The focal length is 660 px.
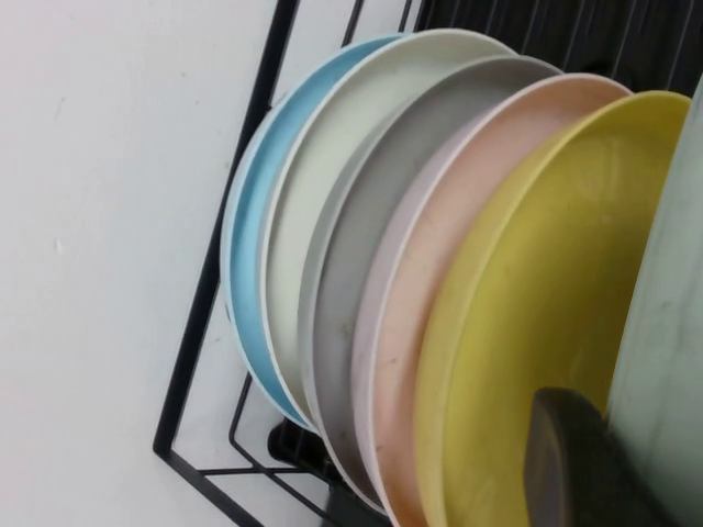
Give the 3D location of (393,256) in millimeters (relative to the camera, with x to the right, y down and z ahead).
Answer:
(15, -6, 218)

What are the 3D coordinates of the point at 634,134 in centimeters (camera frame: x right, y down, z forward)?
(10.6, -5.1, 24.7)

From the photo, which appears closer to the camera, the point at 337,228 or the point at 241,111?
the point at 337,228

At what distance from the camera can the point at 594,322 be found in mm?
272

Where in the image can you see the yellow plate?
(527, 331)

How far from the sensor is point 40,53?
12.85 inches

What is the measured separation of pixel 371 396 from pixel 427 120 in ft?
0.335

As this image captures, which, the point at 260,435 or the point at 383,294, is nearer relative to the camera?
the point at 383,294

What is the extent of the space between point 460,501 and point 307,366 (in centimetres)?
7.2

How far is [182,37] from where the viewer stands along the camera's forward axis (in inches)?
14.93

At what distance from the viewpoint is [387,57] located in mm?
275

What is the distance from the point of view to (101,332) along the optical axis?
38.1 cm

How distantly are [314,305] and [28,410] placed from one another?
0.693 ft

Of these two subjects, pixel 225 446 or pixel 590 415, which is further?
pixel 225 446

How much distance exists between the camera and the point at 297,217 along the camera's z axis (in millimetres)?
266

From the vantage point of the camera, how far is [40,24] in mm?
324

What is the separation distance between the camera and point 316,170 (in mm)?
267

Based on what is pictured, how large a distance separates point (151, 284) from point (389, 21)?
0.879ft
